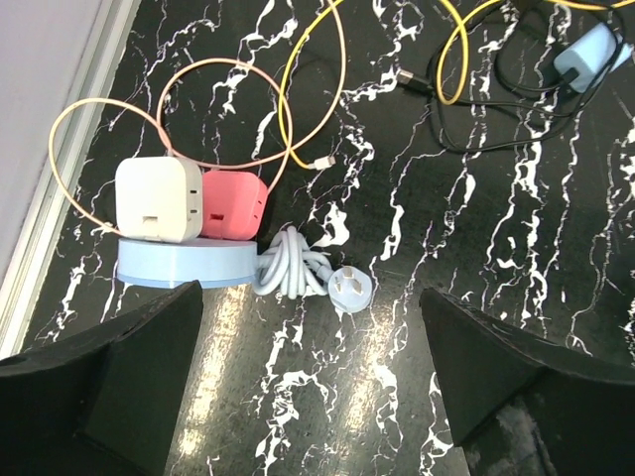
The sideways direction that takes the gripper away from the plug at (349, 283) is left.
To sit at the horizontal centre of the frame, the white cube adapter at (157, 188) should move right.
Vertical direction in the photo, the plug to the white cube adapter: up.
